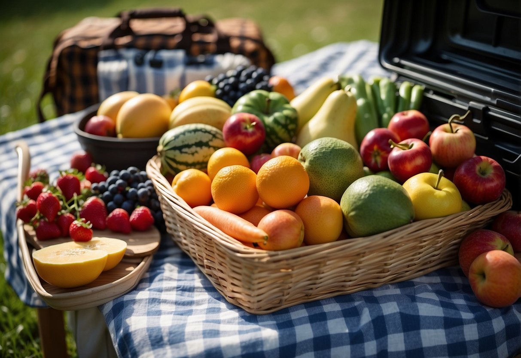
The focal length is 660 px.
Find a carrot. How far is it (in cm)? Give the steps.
Pixel: (232, 224)
Edges: (194, 207), (266, 240)
Span in the image = sqrt((266 - 194)^2 + (240 - 207)^2) = 79 px
Physical span ≈ 10.4 cm
Distance = focal length * physical span / span in the image = 660 * 10.4 / 79 = 86.9 cm
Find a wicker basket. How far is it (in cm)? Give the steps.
Pixel: (321, 260)
Edges: (183, 250), (511, 205)
Span in the image = sqrt((511 - 183)^2 + (250 - 205)^2) = 331 px
Physical span ≈ 43.8 cm
Distance = focal length * physical span / span in the image = 660 * 43.8 / 331 = 87.3 cm
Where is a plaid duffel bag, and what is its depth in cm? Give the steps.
Pixel: (145, 37)
Edges: (45, 70), (258, 26)
Span in the image = sqrt((258 - 45)^2 + (70 - 26)^2) = 217 px
Physical span ≈ 55.1 cm
Distance = focal length * physical span / span in the image = 660 * 55.1 / 217 = 167.6 cm
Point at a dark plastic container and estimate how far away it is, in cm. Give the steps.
Pixel: (115, 148)
Edges: (74, 130), (150, 157)
Span in the image = sqrt((150 - 74)^2 + (157 - 130)^2) = 81 px
Physical span ≈ 14.1 cm
Distance = focal length * physical span / span in the image = 660 * 14.1 / 81 = 114.9 cm
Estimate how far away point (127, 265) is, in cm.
97.1
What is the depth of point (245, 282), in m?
0.841
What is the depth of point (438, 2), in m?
1.155
